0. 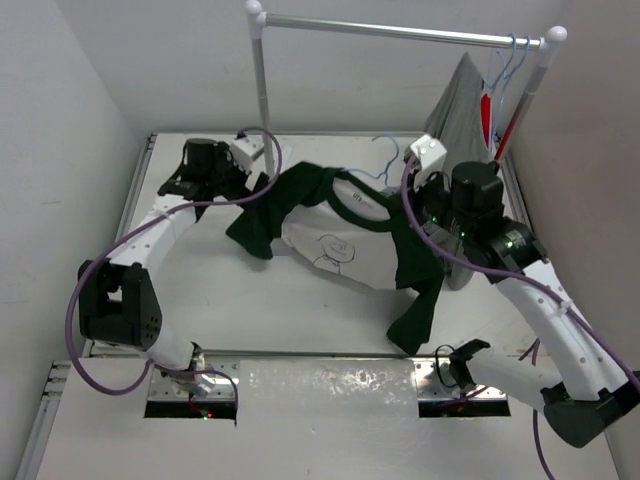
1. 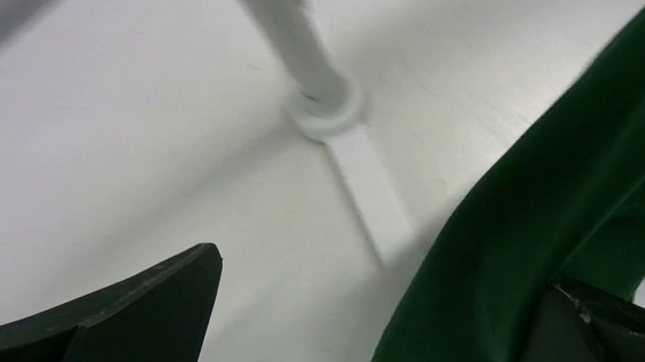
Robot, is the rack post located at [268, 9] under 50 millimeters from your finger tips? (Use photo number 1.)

no

